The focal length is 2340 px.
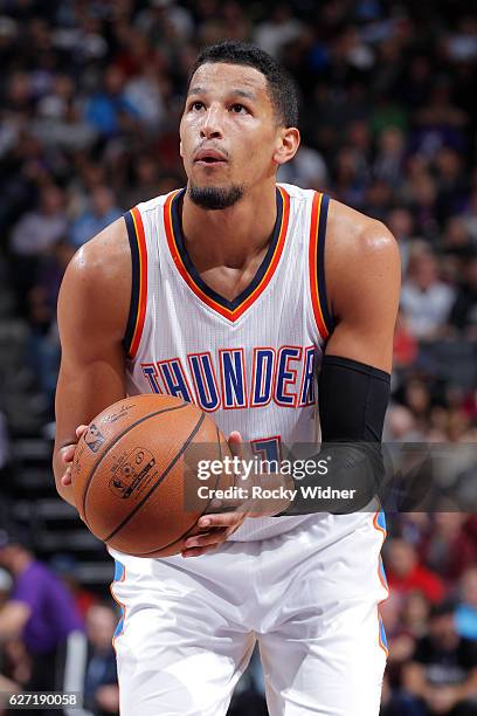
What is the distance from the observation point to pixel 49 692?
13.7 meters

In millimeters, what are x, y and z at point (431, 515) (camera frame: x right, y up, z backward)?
(1350, -1097, -16312)

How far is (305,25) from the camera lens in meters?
26.9

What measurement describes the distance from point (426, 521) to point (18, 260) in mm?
6604

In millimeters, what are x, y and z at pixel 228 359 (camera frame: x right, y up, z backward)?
(-32, -6, -7590)

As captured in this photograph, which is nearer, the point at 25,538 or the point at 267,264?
the point at 267,264

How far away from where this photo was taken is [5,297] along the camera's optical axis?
70.0ft

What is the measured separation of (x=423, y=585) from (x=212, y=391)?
8.32 m

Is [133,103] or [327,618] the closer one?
[327,618]

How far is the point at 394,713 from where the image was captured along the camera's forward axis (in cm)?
1381

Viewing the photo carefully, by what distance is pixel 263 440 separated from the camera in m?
7.72

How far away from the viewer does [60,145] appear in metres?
23.1

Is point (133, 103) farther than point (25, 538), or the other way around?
point (133, 103)

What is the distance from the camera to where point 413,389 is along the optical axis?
17906mm

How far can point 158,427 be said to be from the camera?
22.0 feet

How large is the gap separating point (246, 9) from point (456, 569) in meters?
12.2

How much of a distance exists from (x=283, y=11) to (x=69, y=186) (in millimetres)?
5240

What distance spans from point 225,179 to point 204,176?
3.0 inches

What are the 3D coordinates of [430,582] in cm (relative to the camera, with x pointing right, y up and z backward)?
(130, -151, -1580)

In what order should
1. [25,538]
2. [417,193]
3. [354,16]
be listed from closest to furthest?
[25,538] < [417,193] < [354,16]

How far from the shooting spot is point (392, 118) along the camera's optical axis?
24.8 meters

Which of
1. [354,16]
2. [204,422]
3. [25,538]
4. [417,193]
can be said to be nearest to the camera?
[204,422]

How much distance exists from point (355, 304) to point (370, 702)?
1.27 metres
